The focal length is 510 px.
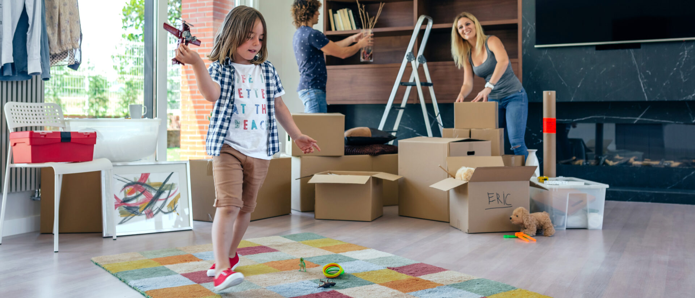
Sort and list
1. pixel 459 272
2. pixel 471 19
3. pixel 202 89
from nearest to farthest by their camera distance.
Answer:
pixel 202 89 < pixel 459 272 < pixel 471 19

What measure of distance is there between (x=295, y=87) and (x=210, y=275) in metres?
3.17

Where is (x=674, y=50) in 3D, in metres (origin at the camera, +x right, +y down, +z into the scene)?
(2.26, -0.68, 3.54)

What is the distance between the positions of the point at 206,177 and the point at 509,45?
2.64 metres

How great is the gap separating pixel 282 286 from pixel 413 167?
4.80ft

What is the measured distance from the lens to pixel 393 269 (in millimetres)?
1826

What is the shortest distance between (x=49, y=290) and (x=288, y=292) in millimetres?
756

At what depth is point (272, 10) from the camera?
182 inches

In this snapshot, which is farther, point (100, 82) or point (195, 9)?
point (195, 9)

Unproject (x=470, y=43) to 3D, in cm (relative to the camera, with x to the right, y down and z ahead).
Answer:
(81, -69, 339)

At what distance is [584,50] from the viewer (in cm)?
376

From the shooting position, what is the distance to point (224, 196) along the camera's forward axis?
1.56m

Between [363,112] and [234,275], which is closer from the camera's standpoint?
[234,275]

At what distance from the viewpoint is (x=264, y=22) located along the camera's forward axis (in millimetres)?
1636

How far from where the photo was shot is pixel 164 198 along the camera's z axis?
2590 mm

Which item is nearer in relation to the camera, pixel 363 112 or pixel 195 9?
pixel 195 9

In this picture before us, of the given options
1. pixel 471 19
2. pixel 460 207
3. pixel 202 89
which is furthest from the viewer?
pixel 471 19

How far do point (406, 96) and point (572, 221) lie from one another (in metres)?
1.65

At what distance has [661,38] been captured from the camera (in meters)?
3.56

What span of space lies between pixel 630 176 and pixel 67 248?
375 cm

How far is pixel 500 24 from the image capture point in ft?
12.7

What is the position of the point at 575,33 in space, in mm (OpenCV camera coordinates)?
(1670, -848, 3775)

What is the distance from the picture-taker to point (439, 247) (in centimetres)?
221
